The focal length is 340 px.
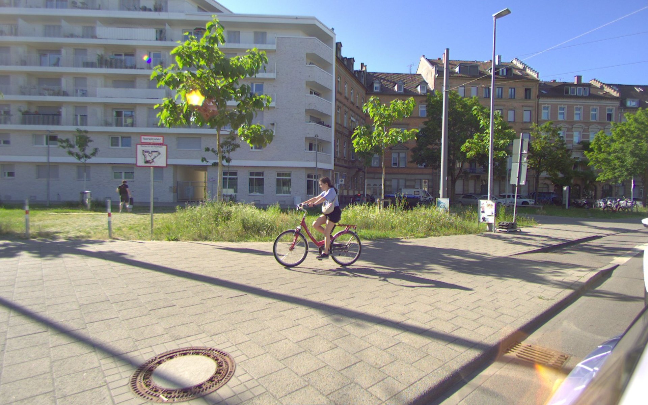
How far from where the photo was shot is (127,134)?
33.6 metres

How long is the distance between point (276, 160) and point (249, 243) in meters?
26.2

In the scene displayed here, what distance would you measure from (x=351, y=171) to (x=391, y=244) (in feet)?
113

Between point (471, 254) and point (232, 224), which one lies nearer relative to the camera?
point (471, 254)

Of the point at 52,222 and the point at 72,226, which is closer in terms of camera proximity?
the point at 72,226

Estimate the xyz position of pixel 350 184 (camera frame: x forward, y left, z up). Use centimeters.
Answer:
(4435, -411, 185)

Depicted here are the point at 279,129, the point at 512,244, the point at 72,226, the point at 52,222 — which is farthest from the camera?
the point at 279,129

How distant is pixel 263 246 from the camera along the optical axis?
26.0 feet

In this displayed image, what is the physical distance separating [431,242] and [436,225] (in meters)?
3.04

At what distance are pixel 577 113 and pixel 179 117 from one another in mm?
60296

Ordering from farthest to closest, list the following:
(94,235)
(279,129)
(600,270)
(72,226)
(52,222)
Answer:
(279,129), (52,222), (72,226), (94,235), (600,270)

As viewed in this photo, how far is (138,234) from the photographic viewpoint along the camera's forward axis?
8.76 metres

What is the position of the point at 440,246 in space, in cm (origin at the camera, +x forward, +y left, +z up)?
(896, -324, -123)

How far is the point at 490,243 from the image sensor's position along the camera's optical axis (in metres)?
9.94

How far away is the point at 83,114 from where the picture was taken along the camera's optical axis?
33.6 metres

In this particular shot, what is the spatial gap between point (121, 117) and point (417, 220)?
114 ft

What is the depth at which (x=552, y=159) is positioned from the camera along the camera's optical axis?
3606 cm

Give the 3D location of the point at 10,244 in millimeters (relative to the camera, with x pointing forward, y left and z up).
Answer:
(7233, 6669, -960)

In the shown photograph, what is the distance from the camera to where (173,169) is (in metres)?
34.5

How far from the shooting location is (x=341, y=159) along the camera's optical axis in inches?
1579

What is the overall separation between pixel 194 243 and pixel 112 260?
2.13 meters

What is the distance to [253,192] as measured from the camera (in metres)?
34.7
